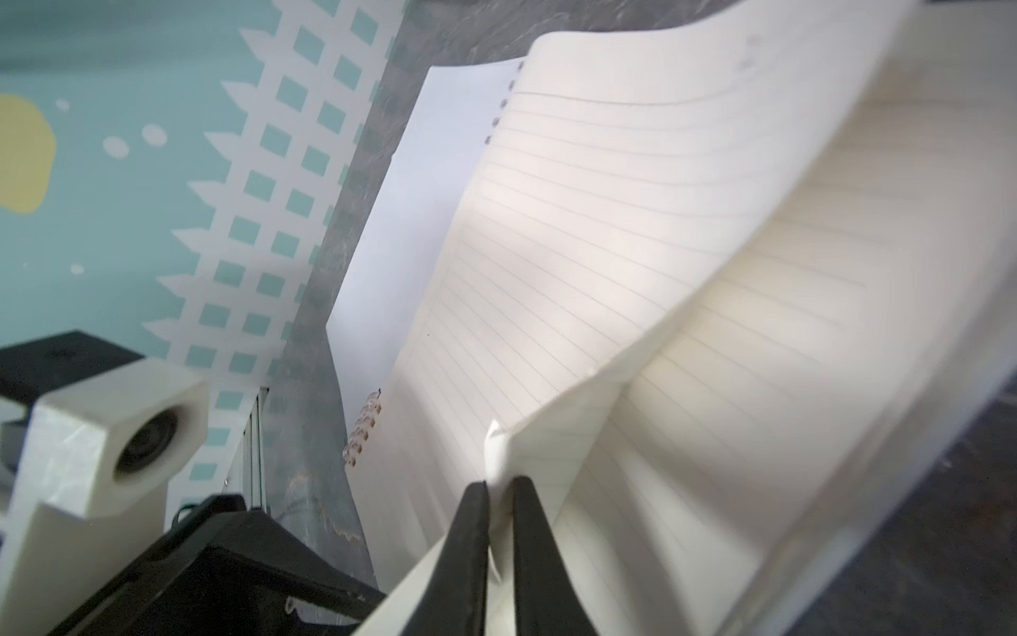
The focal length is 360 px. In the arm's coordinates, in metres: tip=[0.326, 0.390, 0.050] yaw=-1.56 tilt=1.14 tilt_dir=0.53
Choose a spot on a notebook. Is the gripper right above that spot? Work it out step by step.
Notebook: pixel (831, 263)
Going straight down, the gripper lands at: (581, 508)
Offset right in the picture ≈ 0.080 m
Offset up in the picture ≈ 0.049 m
Picture right, in the arm's axes = (cos(yaw), sin(yaw)) = (cos(-1.56), sin(-1.56)) = (0.011, -1.000)
Picture up, in the arm's axes = (-sin(yaw), cos(yaw)) = (1.000, 0.011)
Move = offset right × picture right + offset up × picture up = 0.080 × (0.011, -1.000) + 0.049 × (1.000, 0.011) = (0.050, -0.079) m
Target = tip + move = (0.326, 0.390) + (0.050, -0.079) = (0.376, 0.311) m
Distance to move = √(0.050² + (-0.079)²) = 0.093 m
Lined up (within 0.02 m)? 0.093 ≥ 0.02, so no
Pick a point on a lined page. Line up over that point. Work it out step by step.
Lined page: pixel (824, 323)
Going straight down, the gripper lands at: (581, 508)
Offset right in the picture ≈ 0.074 m
Offset up in the picture ≈ 0.037 m
Picture right, in the arm's axes = (cos(yaw), sin(yaw)) = (cos(-1.56), sin(-1.56)) = (0.011, -1.000)
Picture up, in the arm's axes = (-sin(yaw), cos(yaw)) = (1.000, 0.011)
Move = offset right × picture right + offset up × picture up = 0.074 × (0.011, -1.000) + 0.037 × (1.000, 0.011) = (0.038, -0.074) m
Target = tip + move = (0.326, 0.390) + (0.038, -0.074) = (0.364, 0.316) m
Distance to move = √(0.038² + (-0.074)²) = 0.083 m
Already lined up (within 0.02 m)? 0.083 ≥ 0.02, so no
